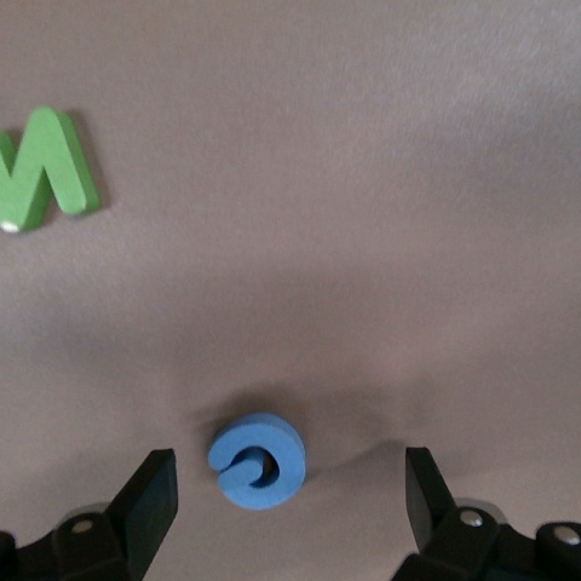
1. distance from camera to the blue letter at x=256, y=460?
The blue letter at x=256, y=460 sits about 15.2 cm away.
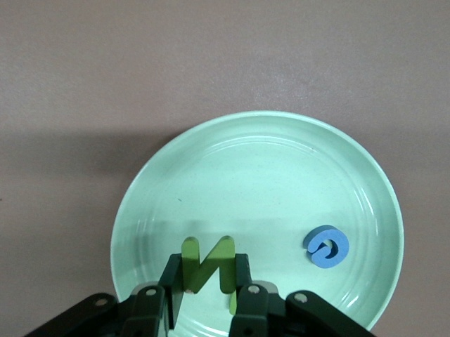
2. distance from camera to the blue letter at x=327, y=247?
The blue letter at x=327, y=247 sits about 19.8 cm away.
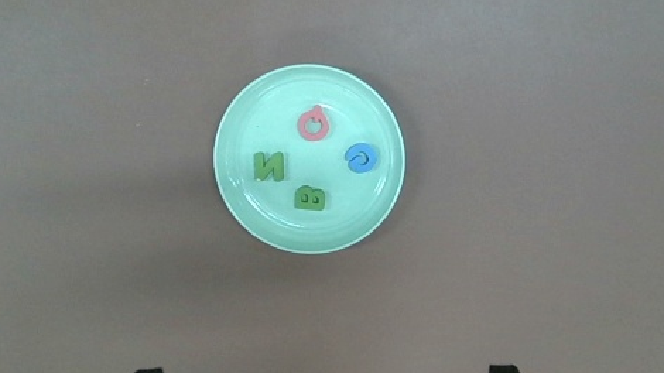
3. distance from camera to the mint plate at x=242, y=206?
The mint plate at x=242, y=206 sits about 58.2 cm away.
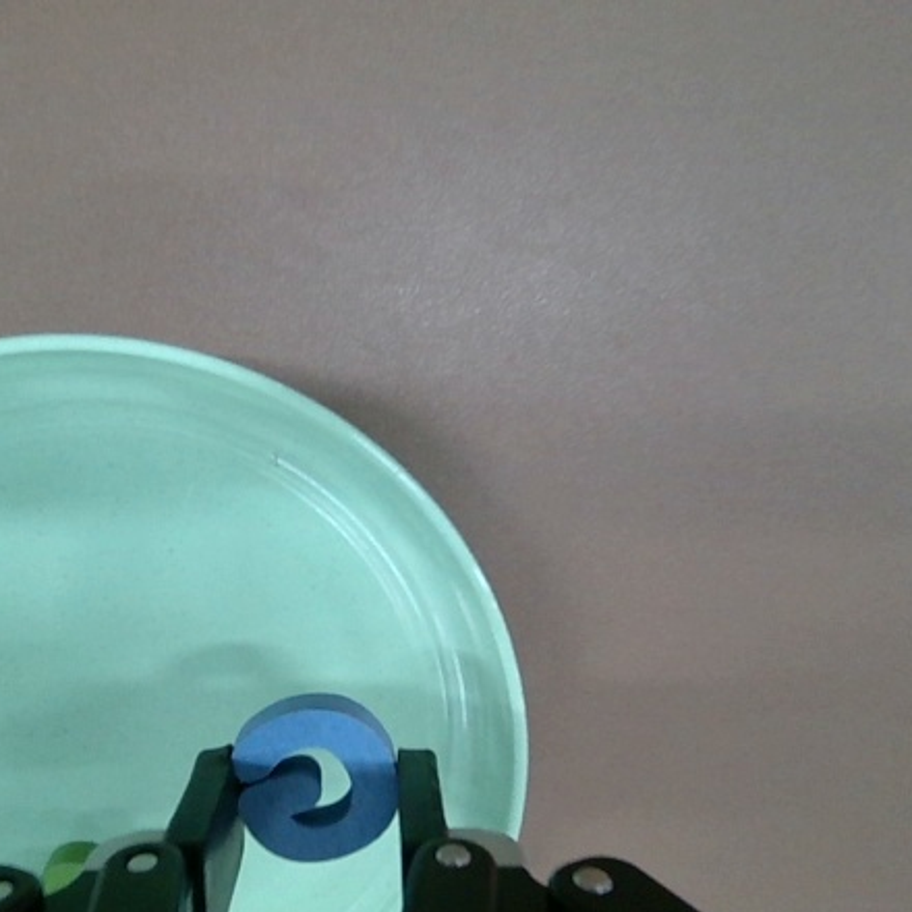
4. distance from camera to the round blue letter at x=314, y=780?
The round blue letter at x=314, y=780 sits about 14.9 cm away.
